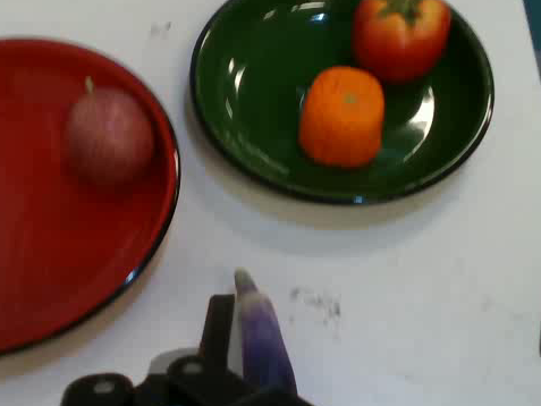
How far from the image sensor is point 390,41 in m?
0.497

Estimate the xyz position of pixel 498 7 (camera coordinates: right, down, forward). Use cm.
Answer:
(19.3, -16.6, 58.8)

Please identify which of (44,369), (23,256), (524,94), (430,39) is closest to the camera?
(44,369)

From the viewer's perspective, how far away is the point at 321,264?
1.529 feet

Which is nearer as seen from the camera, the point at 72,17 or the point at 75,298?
the point at 75,298

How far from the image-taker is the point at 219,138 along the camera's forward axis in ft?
1.578

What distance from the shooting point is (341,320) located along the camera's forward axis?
44.6cm

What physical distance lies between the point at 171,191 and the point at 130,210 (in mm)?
44

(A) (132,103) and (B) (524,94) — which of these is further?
(B) (524,94)

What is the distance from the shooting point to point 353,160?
1.617ft

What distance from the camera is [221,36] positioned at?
541 millimetres

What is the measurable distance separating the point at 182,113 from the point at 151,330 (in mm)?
174

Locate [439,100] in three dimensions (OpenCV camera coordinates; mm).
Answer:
(131, -80, 534)

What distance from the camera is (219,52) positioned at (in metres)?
0.539

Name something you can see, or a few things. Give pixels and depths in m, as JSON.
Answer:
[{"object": "eggplant", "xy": [262, 335], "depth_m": 0.404}, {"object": "green plate", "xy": [260, 69], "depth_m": 0.547}, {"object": "tomato", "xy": [400, 27], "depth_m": 0.495}, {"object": "small reddish fruit", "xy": [107, 136], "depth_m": 0.452}]

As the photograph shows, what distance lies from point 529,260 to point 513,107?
5.16 inches

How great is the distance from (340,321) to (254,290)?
61 millimetres

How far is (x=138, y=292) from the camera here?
0.453m
